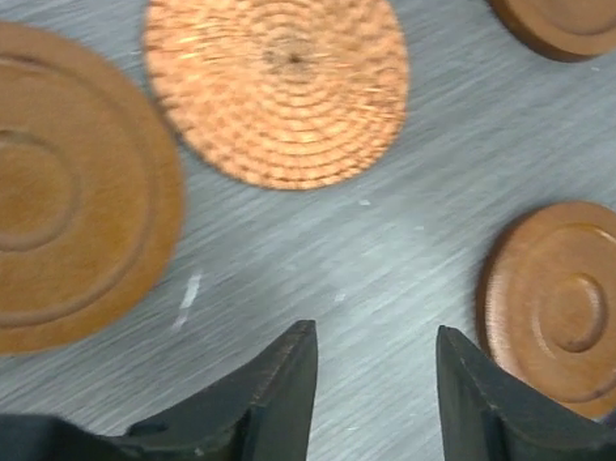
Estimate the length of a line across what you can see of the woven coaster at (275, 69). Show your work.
Actual size ≈ 10.5 cm
Edges: (149, 74), (408, 74)
Apparent size = 408 - 149 = 259 px
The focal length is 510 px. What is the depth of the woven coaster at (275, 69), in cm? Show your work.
Distance = focal length × actual size / apparent size = 510 × 10.5 / 259 = 20.7 cm
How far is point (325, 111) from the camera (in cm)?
21.1
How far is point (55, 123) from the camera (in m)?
0.173
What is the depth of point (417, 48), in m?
0.233
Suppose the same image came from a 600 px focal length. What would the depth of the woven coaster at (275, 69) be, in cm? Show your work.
Distance = focal length × actual size / apparent size = 600 × 10.5 / 259 = 24.3 cm
